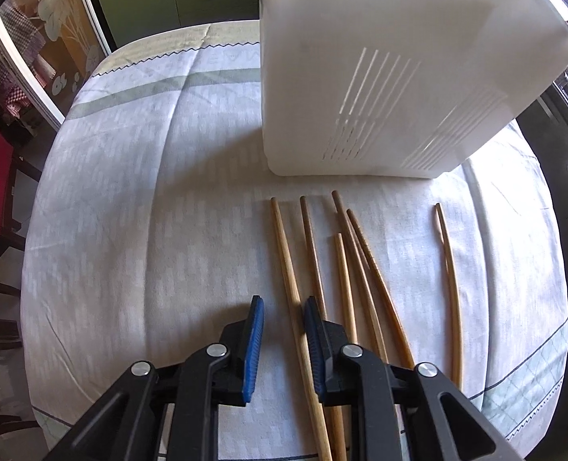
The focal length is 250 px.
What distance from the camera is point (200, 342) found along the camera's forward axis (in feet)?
0.390

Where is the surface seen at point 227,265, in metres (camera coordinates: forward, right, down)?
(0.133, -0.031, 0.019)

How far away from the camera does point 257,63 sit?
0.190 m

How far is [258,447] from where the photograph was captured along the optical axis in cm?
10.0

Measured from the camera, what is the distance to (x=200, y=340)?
0.119m

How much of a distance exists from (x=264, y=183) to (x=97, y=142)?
0.152 metres

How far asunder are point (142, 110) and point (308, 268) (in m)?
0.184

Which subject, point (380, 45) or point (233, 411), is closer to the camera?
point (380, 45)

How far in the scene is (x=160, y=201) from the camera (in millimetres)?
142

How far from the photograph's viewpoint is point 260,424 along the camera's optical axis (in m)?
0.106

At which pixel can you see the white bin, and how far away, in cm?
[385,81], 7.6 cm

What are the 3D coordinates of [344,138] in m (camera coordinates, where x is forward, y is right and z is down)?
(0.113, 0.030, -0.046)

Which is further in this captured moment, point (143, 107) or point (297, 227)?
point (143, 107)

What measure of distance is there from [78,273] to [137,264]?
0.170ft

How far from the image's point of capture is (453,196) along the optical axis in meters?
0.161

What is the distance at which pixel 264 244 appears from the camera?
0.454 feet

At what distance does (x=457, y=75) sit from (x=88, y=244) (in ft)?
0.728

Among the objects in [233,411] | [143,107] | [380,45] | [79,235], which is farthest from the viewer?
[143,107]
